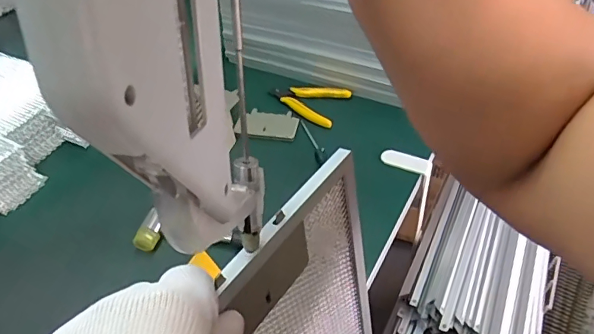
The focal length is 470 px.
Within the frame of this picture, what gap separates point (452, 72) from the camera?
223 mm

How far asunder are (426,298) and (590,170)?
38.5cm

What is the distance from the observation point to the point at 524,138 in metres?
0.247

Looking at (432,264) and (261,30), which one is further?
(261,30)

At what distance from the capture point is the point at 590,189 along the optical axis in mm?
250

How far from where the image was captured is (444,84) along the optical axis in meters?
0.231

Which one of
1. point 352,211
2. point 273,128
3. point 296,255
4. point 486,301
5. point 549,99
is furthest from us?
point 273,128

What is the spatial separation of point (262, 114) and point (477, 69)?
468 mm

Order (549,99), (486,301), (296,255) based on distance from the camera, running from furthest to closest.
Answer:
(486,301) > (296,255) > (549,99)

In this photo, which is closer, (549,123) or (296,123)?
(549,123)

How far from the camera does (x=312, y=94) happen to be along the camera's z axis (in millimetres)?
683

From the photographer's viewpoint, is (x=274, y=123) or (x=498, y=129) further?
(x=274, y=123)

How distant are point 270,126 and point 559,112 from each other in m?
0.446

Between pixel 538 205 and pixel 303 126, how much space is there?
41.0 cm

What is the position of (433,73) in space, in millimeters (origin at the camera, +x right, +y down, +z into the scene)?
(66, -45, 227)

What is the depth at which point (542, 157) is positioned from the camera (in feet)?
0.834

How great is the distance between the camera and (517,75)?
8.90 inches

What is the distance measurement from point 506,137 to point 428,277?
0.383m

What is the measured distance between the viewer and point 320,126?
65.2cm

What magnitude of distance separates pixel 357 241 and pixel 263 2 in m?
0.434

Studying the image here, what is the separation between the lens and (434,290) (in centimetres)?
58.6

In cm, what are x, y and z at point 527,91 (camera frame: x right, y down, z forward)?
(11.4, -3.7, 23.1)

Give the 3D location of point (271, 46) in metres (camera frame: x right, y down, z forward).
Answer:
(-0.039, -0.183, 0.715)
